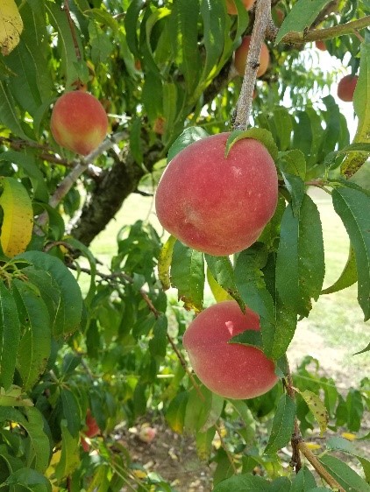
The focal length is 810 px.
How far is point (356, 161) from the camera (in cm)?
55.4
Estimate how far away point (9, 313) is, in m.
0.565
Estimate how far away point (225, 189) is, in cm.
48.1
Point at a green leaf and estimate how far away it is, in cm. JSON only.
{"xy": [300, 257], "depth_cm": 50.2}
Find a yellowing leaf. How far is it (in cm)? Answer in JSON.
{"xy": [316, 409], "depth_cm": 60.9}
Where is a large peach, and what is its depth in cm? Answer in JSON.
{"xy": [218, 194], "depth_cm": 48.1}
